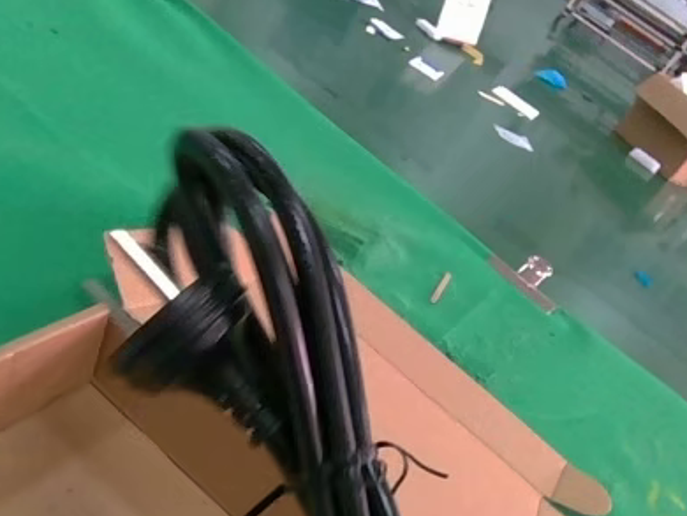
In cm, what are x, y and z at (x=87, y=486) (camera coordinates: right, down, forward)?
(-11.5, 10.3, 30.4)

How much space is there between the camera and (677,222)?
3.730 meters

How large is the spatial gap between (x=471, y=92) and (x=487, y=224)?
129.2 centimetres

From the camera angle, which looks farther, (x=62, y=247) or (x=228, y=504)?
(x=62, y=247)

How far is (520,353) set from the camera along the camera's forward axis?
550mm

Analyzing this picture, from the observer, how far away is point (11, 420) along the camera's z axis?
307mm

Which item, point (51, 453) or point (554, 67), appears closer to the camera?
point (51, 453)

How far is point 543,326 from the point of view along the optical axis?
59.8 centimetres

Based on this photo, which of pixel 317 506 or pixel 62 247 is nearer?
pixel 317 506

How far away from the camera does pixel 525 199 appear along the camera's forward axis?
9.925 feet

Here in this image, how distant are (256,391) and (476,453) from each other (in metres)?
0.319

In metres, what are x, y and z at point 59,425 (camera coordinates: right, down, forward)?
(-0.134, 0.079, 0.320)

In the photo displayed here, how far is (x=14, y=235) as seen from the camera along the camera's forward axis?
40.2 centimetres

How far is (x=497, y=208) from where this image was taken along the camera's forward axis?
282.7 centimetres

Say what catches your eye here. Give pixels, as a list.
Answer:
- cord (291, 353)

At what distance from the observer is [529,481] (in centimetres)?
43.6

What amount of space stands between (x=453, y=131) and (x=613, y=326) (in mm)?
1181

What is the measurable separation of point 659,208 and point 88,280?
3870 millimetres
